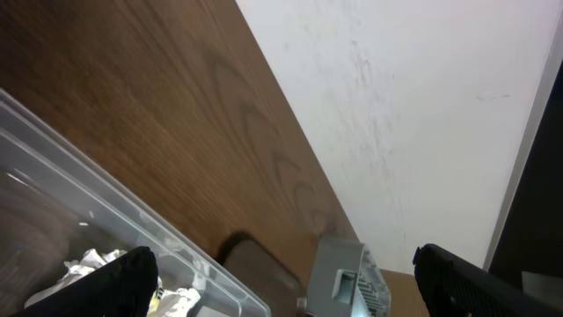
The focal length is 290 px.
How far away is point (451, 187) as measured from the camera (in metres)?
0.580

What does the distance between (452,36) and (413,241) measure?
67.1cm

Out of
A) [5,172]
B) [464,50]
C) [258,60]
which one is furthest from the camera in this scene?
[258,60]

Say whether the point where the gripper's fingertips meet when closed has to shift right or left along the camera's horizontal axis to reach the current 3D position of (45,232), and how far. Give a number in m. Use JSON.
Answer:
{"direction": "left", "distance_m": 0.171}

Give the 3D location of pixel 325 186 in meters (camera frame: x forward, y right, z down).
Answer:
(0.682, 0.101, 0.064)

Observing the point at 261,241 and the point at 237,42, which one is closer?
the point at 237,42

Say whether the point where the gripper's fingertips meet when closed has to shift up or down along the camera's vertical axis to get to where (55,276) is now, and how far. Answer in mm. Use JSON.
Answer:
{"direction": "down", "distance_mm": 53}

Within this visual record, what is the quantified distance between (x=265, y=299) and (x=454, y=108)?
0.418 metres

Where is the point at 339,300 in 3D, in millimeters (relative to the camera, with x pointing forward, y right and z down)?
(565, 111, 281)

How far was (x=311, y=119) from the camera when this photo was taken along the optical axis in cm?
53.9

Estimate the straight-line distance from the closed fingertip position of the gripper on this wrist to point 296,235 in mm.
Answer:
478

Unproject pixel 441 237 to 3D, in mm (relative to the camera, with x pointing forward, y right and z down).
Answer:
(777, 432, 214)

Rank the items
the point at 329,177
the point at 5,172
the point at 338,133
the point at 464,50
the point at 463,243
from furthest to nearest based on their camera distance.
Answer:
the point at 463,243 → the point at 329,177 → the point at 338,133 → the point at 464,50 → the point at 5,172

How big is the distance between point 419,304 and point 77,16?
1234mm

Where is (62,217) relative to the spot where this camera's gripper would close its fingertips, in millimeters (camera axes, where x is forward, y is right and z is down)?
(118, -166, 10)

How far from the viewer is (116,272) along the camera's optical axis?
0.244ft

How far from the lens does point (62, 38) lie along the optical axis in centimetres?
21.5

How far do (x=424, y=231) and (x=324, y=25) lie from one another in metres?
0.633

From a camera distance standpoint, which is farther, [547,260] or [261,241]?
[547,260]

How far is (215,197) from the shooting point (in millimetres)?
363

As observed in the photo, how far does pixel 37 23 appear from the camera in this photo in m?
0.202

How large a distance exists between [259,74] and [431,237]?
2.201ft

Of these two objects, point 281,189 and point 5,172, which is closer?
point 5,172

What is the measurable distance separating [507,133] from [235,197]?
1.384 feet

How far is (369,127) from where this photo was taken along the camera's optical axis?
0.509 meters

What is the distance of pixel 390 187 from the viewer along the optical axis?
65.0 centimetres

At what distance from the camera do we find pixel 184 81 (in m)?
0.315
